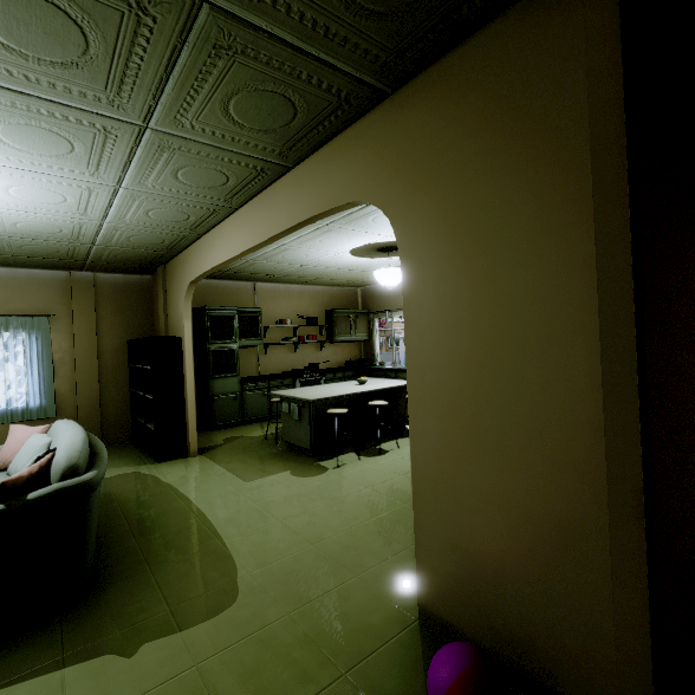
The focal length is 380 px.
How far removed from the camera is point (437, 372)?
187cm

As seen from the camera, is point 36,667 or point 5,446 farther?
point 5,446

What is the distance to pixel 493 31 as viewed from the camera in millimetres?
1560

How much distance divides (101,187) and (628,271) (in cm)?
345

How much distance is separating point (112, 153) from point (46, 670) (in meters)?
2.88

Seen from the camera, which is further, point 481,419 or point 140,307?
point 140,307

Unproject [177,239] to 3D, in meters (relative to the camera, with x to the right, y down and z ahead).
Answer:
(-2.02, -1.29, 4.42)

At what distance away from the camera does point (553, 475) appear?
4.86 ft

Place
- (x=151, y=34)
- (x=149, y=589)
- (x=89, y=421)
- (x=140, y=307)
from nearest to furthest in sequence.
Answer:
(x=151, y=34) → (x=149, y=589) → (x=89, y=421) → (x=140, y=307)

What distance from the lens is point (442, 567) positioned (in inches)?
75.5

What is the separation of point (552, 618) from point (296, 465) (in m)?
3.49

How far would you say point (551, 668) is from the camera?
5.03 ft

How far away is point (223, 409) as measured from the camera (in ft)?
22.5

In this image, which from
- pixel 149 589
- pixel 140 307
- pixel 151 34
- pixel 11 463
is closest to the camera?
pixel 151 34

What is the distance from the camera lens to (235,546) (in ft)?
9.35

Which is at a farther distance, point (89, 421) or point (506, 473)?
point (89, 421)

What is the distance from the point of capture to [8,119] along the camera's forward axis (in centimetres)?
200

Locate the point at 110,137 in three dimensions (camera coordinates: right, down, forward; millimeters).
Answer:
(-1438, -1272, 2229)

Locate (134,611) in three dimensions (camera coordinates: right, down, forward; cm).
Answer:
(-124, 153, 219)

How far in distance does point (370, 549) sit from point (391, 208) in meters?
2.31

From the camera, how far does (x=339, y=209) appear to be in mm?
2492

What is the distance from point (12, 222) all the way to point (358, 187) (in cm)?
357

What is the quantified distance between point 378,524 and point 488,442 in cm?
179
